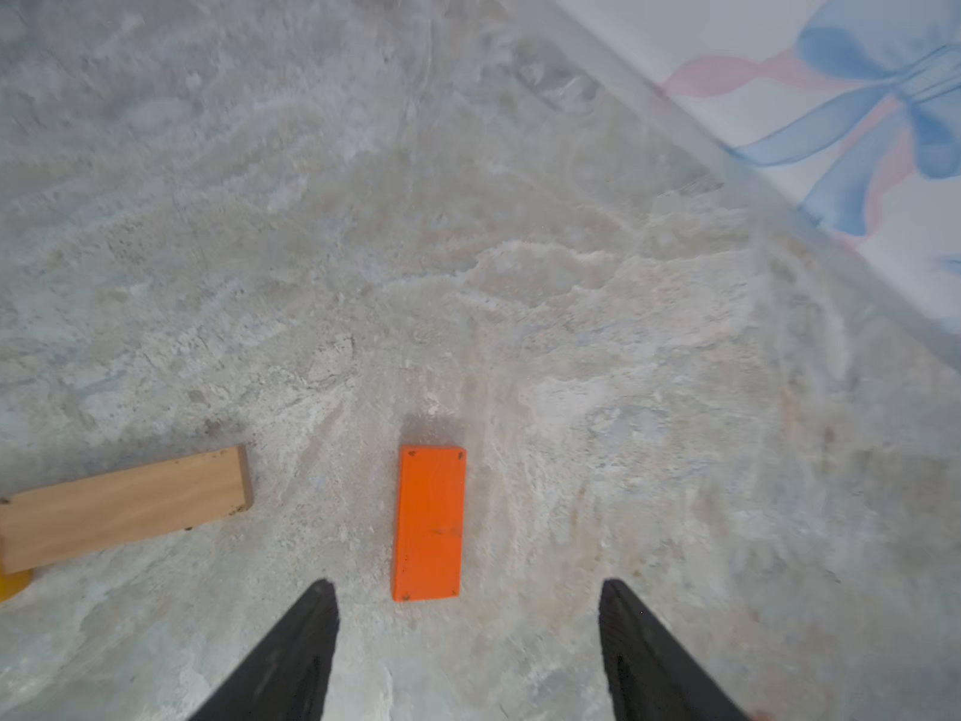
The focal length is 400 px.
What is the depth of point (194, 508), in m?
0.15
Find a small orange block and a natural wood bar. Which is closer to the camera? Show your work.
Small orange block: at (430, 521), depth: about 17.4 cm
Natural wood bar: at (121, 509), depth: about 14.3 cm
Comparison: 14.3 < 17.4
Closer: natural wood bar
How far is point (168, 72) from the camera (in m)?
0.17
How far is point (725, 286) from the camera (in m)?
0.25
